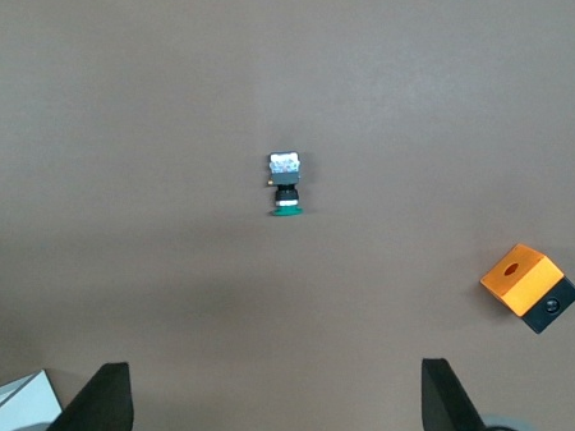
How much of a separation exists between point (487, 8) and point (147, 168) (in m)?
0.470

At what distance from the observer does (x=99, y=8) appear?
1.989 ft

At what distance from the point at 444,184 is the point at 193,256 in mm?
335

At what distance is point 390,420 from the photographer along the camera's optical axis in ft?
2.218

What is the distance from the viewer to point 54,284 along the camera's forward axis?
664mm

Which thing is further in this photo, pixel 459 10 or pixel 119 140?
pixel 119 140

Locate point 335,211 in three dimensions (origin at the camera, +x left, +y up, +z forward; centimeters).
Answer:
(-6.2, 0.6, 63.3)

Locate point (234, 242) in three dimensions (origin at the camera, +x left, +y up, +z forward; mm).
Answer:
(68, -34, 646)

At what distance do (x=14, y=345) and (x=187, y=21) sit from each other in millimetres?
482

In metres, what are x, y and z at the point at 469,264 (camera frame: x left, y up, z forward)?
(-0.237, -0.063, 0.636)

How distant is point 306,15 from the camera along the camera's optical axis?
1.955ft

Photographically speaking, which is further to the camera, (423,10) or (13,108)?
(13,108)

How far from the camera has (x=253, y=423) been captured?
68.5 centimetres

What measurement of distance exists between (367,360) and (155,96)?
43.8 cm

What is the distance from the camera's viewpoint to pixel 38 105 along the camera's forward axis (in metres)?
0.629

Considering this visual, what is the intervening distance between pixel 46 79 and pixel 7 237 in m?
0.210

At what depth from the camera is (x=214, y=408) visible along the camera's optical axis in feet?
2.241

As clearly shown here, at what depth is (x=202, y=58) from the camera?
2.002 feet

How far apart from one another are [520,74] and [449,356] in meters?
0.376

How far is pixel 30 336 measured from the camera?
67.6 cm

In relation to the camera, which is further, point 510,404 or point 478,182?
point 510,404
